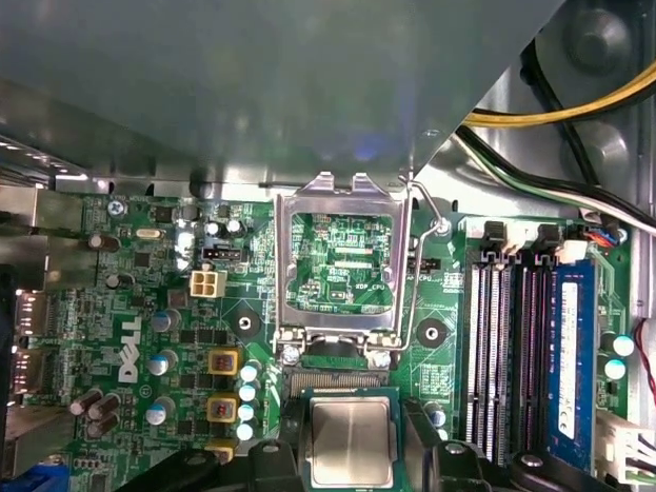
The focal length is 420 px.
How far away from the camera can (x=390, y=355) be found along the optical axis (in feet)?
0.534

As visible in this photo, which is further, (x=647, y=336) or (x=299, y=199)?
(x=647, y=336)

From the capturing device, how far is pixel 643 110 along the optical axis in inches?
7.05

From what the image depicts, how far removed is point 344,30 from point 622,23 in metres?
0.190

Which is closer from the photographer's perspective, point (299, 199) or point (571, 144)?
point (299, 199)

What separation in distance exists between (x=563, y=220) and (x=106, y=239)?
18.5cm

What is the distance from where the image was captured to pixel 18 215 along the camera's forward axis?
142mm

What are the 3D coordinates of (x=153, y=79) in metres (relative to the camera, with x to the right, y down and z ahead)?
(-0.035, -0.033, 0.083)

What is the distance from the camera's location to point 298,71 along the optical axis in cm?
7.6

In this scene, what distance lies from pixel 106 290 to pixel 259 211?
7.0cm

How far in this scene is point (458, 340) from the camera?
0.166 m

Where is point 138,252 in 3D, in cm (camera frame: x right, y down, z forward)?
(-7.7, 0.3, 17.0)

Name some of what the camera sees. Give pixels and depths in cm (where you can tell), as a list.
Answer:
- thin wire lever (416, 281)
- cpu (352, 443): 15.2 cm
- green motherboard (153, 343): 16.7 cm

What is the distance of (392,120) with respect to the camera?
97mm

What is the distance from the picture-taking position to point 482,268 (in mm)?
160

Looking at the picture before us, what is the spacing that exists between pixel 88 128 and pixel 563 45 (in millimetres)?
193

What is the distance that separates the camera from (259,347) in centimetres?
16.6
